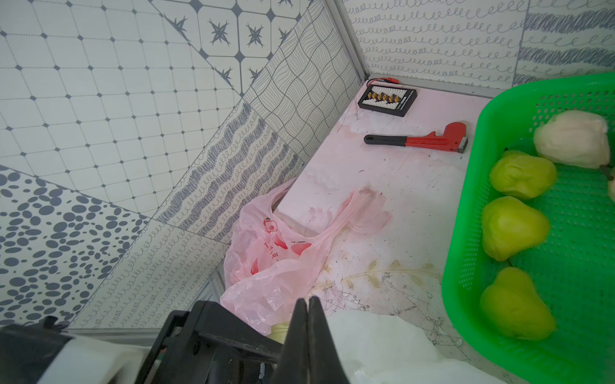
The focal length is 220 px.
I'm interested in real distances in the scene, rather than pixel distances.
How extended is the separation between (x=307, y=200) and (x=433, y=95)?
1.308 ft

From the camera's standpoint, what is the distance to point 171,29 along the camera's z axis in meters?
0.404

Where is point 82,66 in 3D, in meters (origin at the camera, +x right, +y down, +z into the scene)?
(-0.370, -0.189, 0.356)

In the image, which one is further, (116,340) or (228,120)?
(116,340)

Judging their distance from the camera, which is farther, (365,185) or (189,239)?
(189,239)

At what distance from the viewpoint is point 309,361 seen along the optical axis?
6.4cm

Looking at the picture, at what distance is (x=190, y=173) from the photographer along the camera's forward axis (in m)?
0.529

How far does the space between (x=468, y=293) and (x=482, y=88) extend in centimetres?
41.8

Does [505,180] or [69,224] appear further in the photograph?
[69,224]

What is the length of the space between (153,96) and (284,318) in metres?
0.501

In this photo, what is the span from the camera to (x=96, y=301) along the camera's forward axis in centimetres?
53.2

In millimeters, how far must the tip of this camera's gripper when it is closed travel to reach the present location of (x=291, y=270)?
359

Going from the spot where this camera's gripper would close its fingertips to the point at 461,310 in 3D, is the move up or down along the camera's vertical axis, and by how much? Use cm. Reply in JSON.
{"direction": "down", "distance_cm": 9.6}

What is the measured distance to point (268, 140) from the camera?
62.0 cm

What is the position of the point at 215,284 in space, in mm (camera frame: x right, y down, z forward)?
(-280, 283, 678)

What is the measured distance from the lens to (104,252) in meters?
0.494

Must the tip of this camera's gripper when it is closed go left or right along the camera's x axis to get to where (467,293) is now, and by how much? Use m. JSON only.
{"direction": "right", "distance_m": 0.237}

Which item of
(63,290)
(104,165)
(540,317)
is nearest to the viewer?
(540,317)

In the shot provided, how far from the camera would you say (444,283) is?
291mm

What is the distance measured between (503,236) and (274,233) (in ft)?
1.502

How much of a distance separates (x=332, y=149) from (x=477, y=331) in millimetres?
477

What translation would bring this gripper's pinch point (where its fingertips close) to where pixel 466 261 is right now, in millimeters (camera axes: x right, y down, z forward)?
(232, 48, 214)

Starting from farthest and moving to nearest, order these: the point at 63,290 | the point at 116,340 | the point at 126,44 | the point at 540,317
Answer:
the point at 116,340 > the point at 63,290 > the point at 126,44 > the point at 540,317

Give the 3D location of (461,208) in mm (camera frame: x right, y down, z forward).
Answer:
(229, 28, 315)

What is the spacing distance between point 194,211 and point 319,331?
0.589 metres

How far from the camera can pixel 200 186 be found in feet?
1.828

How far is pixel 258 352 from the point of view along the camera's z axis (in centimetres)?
14.8
